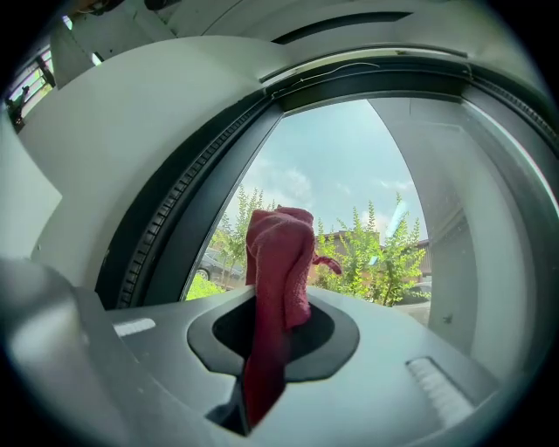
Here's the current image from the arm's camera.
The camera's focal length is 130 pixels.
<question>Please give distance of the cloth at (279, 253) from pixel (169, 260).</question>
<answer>17.9 centimetres</answer>
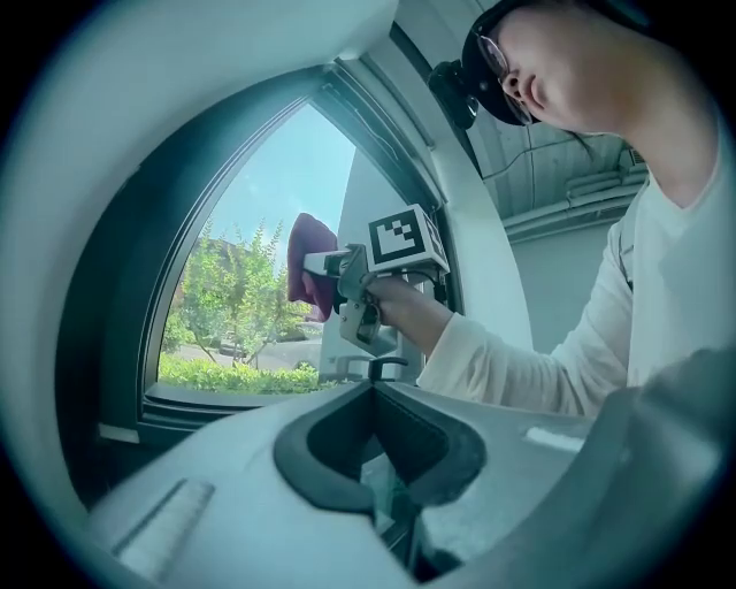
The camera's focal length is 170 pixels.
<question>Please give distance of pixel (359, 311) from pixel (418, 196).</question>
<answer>72.9 centimetres</answer>
